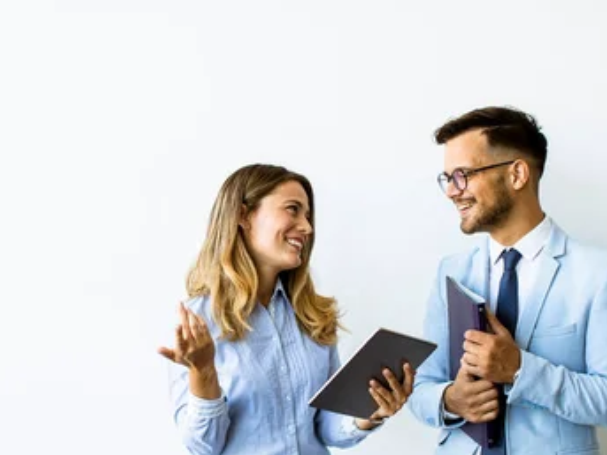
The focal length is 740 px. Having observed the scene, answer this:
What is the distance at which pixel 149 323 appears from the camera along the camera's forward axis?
2.29 metres

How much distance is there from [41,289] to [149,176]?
0.50 m

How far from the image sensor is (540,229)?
1936 mm

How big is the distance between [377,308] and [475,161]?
1.99 feet

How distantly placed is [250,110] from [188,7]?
15.6 inches

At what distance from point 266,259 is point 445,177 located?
0.52 meters

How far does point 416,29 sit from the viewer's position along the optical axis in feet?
7.96

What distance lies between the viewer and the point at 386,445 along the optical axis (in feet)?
7.56

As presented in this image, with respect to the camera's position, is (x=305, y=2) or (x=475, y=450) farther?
(x=305, y=2)

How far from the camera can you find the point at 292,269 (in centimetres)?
194

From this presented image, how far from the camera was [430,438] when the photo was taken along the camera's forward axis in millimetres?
2322

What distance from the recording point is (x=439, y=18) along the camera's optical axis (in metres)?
2.43

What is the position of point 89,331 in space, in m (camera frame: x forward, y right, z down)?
(2.29, -0.68, 0.33)

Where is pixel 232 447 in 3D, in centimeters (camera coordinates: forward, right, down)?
(169, -16, 51)

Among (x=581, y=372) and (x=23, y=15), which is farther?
(x=23, y=15)

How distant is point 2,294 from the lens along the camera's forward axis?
2288 millimetres

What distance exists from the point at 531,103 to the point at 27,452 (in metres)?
1.93

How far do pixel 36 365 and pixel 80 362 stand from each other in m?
0.15

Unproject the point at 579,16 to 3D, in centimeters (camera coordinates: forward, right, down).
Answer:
(245, 85, -65)

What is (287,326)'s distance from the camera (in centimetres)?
185

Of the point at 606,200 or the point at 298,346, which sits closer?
the point at 298,346
